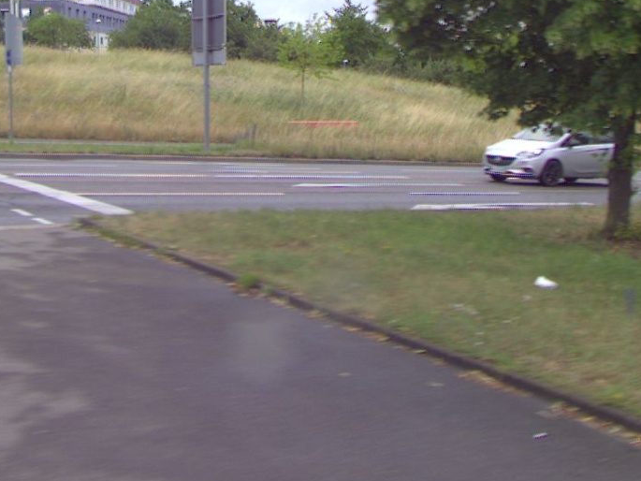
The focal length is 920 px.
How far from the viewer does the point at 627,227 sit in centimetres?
1096

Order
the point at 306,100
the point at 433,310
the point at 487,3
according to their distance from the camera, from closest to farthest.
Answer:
the point at 433,310 → the point at 487,3 → the point at 306,100

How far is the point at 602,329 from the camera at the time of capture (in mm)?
6296

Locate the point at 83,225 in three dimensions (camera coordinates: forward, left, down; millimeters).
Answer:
(9241, 2427, -128)

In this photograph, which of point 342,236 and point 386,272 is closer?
point 386,272

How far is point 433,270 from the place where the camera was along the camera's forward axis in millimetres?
7701

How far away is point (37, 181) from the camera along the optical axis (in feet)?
45.3

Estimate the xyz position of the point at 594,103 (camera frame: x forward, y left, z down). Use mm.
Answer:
(9750, -2723, -1356)

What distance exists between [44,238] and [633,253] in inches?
227

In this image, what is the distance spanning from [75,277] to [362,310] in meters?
2.23

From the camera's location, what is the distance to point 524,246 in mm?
9396

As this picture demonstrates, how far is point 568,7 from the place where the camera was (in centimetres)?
878

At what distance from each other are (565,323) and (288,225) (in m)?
3.59

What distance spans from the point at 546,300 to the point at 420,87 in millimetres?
51564

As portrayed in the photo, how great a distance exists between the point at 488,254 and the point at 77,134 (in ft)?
75.1

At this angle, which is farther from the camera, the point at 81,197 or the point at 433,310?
the point at 81,197

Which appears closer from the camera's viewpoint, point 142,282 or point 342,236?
point 142,282

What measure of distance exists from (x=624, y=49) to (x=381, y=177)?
9.91 meters

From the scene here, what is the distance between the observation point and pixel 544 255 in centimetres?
846

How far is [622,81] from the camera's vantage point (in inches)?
368

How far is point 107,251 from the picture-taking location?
7.96 m

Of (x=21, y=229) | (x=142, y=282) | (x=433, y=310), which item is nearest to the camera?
(x=433, y=310)

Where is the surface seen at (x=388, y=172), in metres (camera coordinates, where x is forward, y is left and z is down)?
(20.75, -1.44, -1.45)
